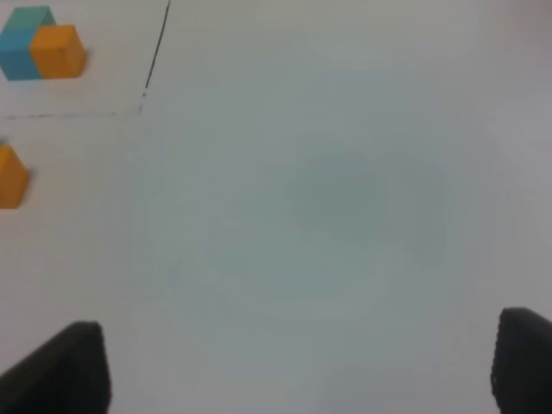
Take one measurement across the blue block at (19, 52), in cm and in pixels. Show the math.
Physical size ≈ 5.1 cm
Opposite edges: (18, 29), (21, 80)
Size in the image = √((21 - 18)² + (80 - 29)²) = 51 px
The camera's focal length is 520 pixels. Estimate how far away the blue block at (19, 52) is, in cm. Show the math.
Depth = focal length × physical size / size in the image = 520 × 5.1 / 51 = 52.0 cm
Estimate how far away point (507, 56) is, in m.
0.57
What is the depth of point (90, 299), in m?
0.39
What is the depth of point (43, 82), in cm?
54.8
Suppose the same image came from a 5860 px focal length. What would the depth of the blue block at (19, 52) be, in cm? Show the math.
Depth = focal length × physical size / size in the image = 5860 × 5.1 / 51 = 586.0 cm
